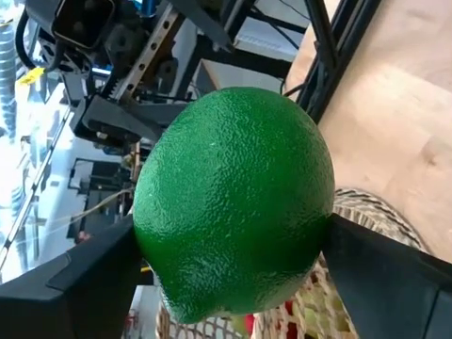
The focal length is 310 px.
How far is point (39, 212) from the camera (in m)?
4.826
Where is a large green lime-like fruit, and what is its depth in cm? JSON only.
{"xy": [234, 193], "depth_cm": 8.0}
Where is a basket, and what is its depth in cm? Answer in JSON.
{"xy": [319, 316], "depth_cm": 31.4}
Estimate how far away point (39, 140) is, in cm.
490.7
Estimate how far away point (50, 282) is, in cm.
5.8
